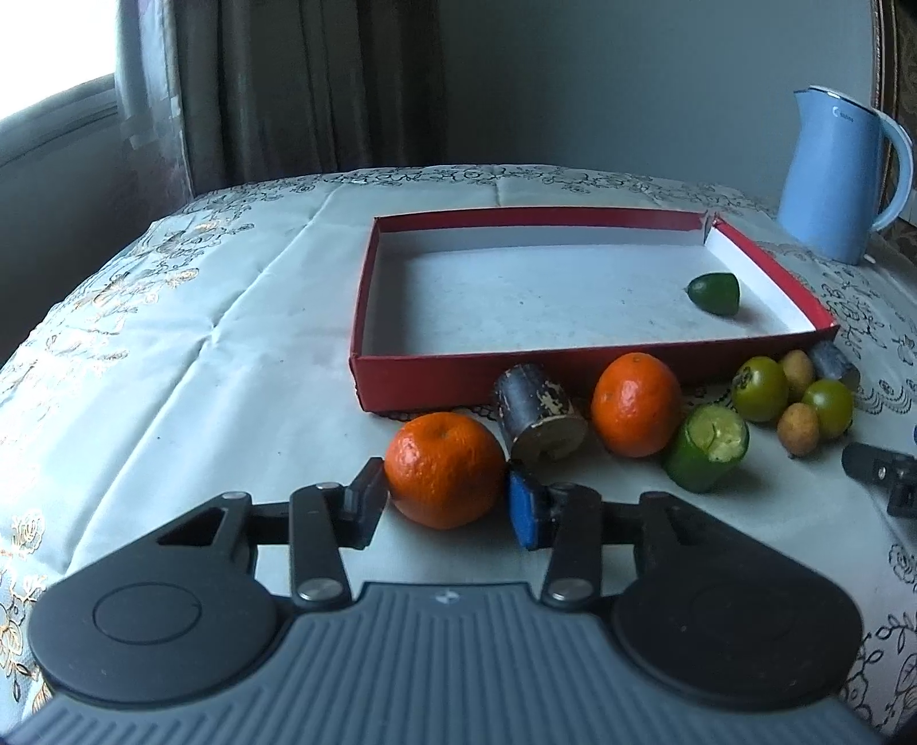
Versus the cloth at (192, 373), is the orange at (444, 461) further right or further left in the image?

right

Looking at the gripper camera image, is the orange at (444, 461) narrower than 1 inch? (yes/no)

No.

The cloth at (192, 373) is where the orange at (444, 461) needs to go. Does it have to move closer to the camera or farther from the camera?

farther

